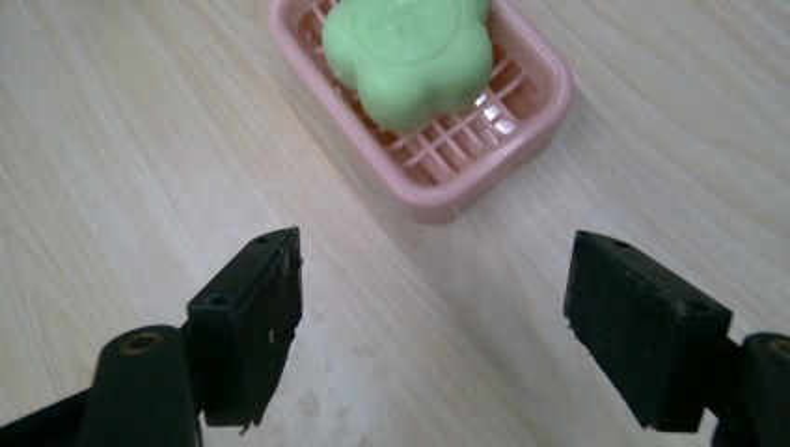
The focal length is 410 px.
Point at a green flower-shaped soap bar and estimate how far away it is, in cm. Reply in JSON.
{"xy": [407, 47], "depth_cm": 14.2}
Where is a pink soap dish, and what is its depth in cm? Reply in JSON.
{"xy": [436, 164], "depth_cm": 17.1}
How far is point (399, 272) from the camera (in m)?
0.182
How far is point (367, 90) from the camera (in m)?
0.147
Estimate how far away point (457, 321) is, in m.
0.176
